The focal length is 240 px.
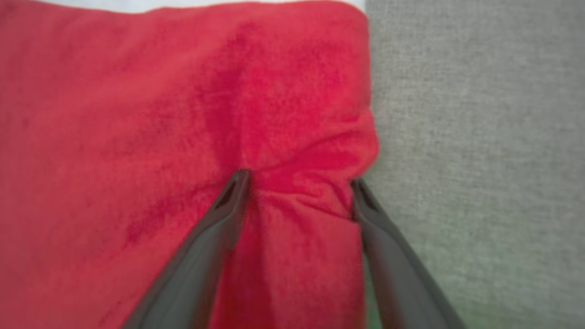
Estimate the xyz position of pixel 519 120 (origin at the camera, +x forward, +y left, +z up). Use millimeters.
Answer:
(85, -85, 16)

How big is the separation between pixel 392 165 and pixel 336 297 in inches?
2.03

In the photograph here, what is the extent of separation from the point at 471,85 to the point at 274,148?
0.083 meters

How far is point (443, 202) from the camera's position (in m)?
0.085

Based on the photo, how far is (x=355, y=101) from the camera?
94mm

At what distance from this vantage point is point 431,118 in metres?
0.092

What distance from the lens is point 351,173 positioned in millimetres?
92

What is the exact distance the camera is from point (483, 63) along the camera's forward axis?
9.3 centimetres

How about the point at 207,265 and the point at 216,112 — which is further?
the point at 216,112

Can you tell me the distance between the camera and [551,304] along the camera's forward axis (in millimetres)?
71

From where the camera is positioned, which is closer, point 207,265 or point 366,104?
point 207,265

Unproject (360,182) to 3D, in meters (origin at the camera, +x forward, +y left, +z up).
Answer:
(0.092, -0.026, -0.007)

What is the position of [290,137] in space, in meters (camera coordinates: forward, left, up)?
(0.098, 0.001, 0.011)

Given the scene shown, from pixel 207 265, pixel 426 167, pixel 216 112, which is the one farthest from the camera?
pixel 216 112

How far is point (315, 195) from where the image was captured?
0.304 ft

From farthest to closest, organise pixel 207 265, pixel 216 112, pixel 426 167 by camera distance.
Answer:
pixel 216 112, pixel 426 167, pixel 207 265

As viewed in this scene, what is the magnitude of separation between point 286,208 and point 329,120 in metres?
0.038

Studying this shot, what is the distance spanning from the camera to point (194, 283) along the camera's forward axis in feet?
0.203

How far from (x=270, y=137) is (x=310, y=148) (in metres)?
0.018

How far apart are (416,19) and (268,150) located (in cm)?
8.8

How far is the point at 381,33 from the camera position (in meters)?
0.106

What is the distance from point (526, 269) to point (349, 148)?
2.84 inches
